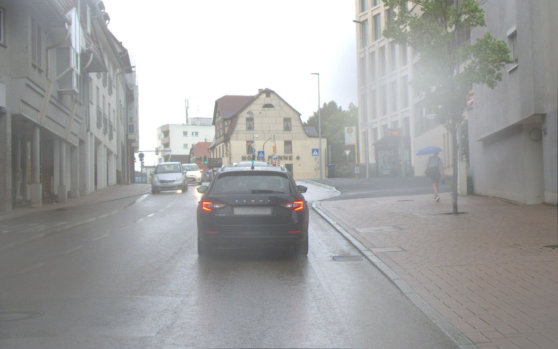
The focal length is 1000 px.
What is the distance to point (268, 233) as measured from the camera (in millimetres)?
14755

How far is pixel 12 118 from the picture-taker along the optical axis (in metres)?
34.1

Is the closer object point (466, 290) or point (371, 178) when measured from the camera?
point (466, 290)

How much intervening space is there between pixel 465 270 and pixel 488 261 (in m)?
1.22

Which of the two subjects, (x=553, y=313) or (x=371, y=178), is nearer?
(x=553, y=313)

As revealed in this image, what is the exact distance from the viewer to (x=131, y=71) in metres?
65.5

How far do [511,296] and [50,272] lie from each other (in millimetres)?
6980

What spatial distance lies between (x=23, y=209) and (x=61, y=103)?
6053 mm

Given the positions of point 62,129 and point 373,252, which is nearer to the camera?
point 373,252

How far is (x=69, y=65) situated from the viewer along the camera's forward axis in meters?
41.6

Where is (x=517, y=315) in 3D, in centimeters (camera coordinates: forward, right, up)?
(995, 240, -143)

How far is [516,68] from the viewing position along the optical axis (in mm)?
29020

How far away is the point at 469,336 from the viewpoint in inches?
352

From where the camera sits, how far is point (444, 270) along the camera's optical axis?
44.1 ft

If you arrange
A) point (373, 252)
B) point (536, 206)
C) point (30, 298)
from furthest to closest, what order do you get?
point (536, 206) > point (373, 252) > point (30, 298)

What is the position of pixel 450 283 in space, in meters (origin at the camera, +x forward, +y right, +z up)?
(12.38, 2.15, -1.40)

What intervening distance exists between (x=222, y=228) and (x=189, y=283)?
89.3 inches

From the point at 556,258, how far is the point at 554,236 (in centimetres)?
394

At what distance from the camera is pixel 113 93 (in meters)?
58.1

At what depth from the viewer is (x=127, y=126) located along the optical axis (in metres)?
66.9

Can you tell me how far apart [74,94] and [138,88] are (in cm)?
3525

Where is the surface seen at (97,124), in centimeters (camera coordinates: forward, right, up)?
(4955, -892, 230)

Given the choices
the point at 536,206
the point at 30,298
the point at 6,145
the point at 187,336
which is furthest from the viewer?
the point at 6,145
